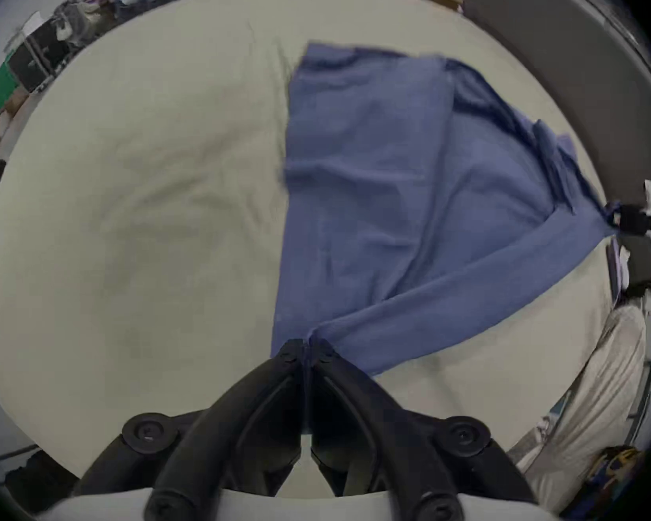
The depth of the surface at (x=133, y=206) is 16 centimeters.
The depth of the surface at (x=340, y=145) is 20 centimeters.
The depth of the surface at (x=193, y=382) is 15 centimeters.
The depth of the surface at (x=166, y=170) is 17 centimeters.
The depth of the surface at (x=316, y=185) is 20 centimeters.
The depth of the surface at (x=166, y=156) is 17 centimeters.
